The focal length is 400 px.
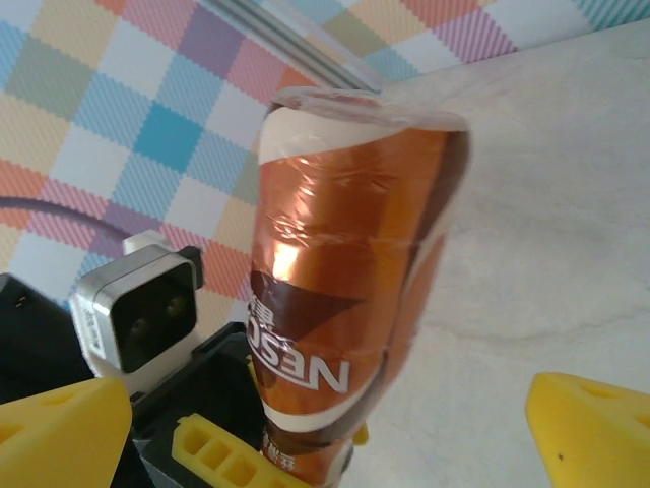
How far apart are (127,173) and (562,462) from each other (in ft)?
2.213

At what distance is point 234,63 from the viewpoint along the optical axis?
679mm

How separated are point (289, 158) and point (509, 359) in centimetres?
34.9

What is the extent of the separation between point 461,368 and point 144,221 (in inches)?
20.77

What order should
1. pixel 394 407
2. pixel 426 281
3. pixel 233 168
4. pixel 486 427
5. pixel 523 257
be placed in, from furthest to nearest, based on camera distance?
pixel 233 168 → pixel 394 407 → pixel 523 257 → pixel 486 427 → pixel 426 281

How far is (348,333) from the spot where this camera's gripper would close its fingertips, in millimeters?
17

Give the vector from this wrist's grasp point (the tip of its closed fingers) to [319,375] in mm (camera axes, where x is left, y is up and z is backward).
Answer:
(2, -2, -20)

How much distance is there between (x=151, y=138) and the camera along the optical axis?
0.639 meters

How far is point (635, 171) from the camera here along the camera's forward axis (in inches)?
13.18

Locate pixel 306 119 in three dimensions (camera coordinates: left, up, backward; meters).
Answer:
(0.003, 0.028, -0.089)

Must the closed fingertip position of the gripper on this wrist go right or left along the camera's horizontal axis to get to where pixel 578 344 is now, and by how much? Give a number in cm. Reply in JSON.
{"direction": "right", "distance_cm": 20.9}

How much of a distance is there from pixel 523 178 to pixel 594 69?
0.124 m

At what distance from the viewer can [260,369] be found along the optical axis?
12.6cm

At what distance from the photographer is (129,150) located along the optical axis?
0.627 m

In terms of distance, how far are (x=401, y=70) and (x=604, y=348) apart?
0.522m

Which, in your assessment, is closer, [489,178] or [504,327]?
[504,327]

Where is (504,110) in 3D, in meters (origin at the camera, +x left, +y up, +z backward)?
(-0.221, 0.162, -0.477)

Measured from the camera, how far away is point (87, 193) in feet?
2.001

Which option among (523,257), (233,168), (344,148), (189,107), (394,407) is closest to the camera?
(344,148)

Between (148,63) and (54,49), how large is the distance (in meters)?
0.124

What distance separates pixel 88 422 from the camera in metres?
0.079

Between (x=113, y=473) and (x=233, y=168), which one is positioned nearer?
(x=113, y=473)

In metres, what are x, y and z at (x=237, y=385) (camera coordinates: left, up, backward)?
(0.044, -0.074, -0.210)

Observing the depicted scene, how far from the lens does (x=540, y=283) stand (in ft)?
1.205

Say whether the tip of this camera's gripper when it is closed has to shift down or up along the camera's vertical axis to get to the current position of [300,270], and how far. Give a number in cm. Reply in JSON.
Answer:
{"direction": "up", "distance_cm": 2.9}

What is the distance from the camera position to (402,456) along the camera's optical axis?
16.47 inches

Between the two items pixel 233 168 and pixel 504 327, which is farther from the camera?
pixel 233 168
